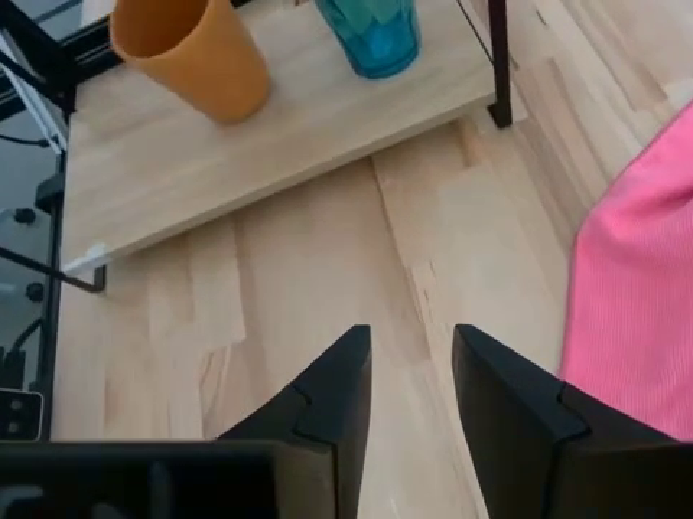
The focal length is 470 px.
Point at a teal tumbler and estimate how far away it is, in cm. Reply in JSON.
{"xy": [373, 23], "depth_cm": 33.6}
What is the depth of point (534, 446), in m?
0.066
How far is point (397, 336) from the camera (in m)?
0.342
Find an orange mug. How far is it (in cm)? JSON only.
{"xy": [210, 67], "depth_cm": 33.8}
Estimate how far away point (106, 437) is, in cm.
37.9
